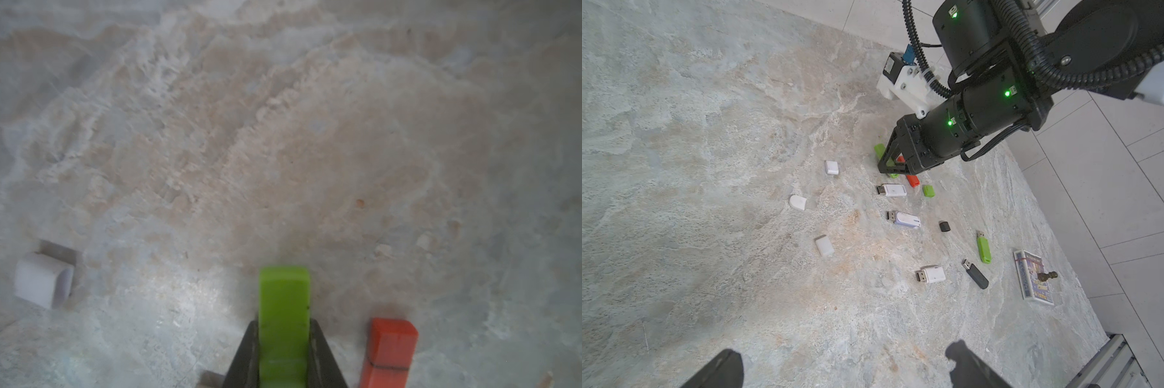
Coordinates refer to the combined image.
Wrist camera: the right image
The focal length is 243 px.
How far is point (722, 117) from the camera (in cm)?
29.1
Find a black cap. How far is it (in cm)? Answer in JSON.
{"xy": [943, 227], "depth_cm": 39.5}
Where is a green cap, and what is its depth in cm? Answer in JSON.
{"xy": [928, 190], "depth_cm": 41.0}
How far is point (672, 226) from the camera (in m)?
0.23
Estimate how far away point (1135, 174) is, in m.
0.51
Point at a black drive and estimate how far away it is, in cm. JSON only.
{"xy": [977, 275], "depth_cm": 38.6}
